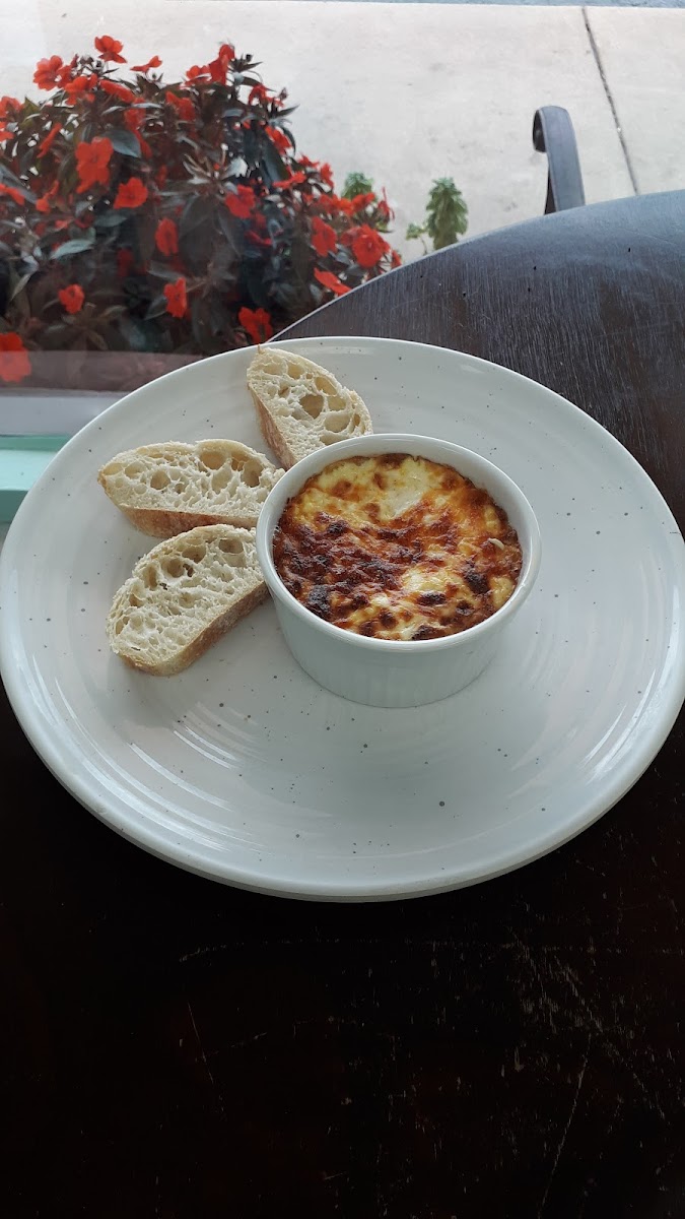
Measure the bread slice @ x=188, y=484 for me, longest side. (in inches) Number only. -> 2.7
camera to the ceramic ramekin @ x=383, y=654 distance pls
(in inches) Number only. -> 19.9
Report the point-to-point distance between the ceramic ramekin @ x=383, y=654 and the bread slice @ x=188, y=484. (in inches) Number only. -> 4.8
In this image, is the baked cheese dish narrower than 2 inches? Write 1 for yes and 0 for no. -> 0
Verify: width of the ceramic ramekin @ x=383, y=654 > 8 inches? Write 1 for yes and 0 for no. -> 0
